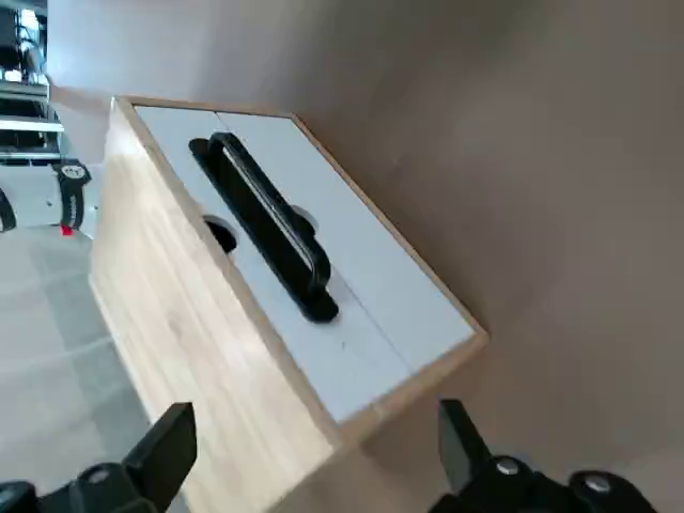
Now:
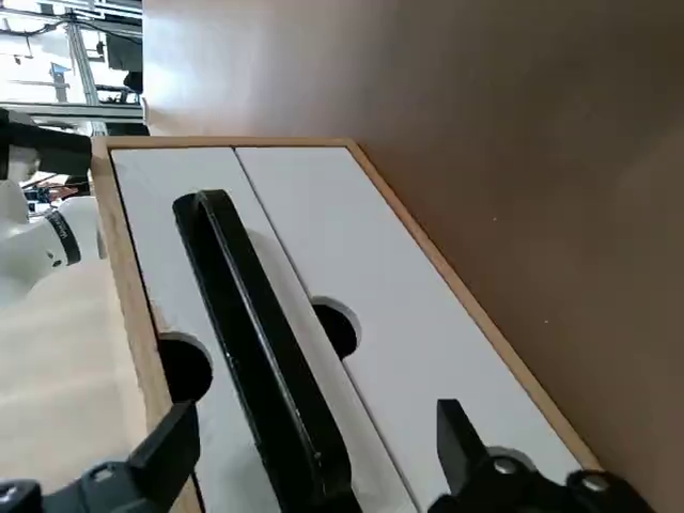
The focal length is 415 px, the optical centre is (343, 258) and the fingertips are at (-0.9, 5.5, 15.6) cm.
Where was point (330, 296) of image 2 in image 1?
[297, 205]
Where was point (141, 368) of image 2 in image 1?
[201, 231]
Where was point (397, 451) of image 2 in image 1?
[345, 277]
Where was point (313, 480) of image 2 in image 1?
[313, 273]
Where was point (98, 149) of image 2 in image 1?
[125, 104]
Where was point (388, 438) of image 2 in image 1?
[340, 272]
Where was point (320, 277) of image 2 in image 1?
[288, 194]
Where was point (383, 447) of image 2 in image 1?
[339, 277]
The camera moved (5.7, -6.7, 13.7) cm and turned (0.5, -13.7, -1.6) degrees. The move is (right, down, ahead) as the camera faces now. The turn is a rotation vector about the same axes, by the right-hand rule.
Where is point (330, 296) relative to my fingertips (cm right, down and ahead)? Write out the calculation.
In image 1: (297, 205)
Lens distortion: small
Without the rotation = (297, 205) rotated by (-0.5, 13.7, 1.6) degrees = (398, 209)
Parallax in y = 209 − 296 = -87 px
Pixels from centre = 209 − 258 = -49 px
Depth = (focal length × move down − pixels from centre × move ahead) / parallax = (415 × (-6.7) − (-49) × 13.7) / (-87) = (-2780.5 − (-671.3)) / (-87) = -2109.2 / (-87) = 24.2 cm
Right of the camera = (x − centre x) × depth / focal length = (330 − 343) × 24.2 / 415 = -0.8 cm
Down from the camera = (y − centre y) × depth / focal length = (296 − 258) × 24.2 / 415 = 2.2 cm
Offset = (right, down, depth) − fingertips = (-0.8, 2.2, 24.2) − (-0.9, 5.5, 15.6) = (0.1, -3.3, 8.6) cm
Between the fingers? no
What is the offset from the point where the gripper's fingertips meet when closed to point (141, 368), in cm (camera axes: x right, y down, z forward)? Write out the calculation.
In image 1: (201, 231)
Lens distortion: small
Without the rotation = (201, 231) rotated by (-0.5, 13.7, 1.6) degrees = (306, 233)
Parallax in x = 306 − 141 = 165 px
Pixels from centre = 306 − 343 = -37 px
Depth = (focal length × move right − pixels from centre × move ahead) / parallax = (415 × 5.7 − (-37) × 13.7) / 165 = (2365.5 − (-506.9)) / 165 = 2872.4 / 165 = 17.4 cm
Right of the camera = (x − centre x) × depth / focal length = (141 − 343) × 17.4 / 415 = -8.5 cm
Down from the camera = (y − centre y) × depth / focal length = (368 − 258) × 17.4 / 415 = 4.6 cm
Offset = (right, down, depth) − fingertips = (-8.5, 4.6, 17.4) − (-0.9, 5.5, 15.6) = (-7.6, -0.9, 1.8) cm
Between the fingers? no
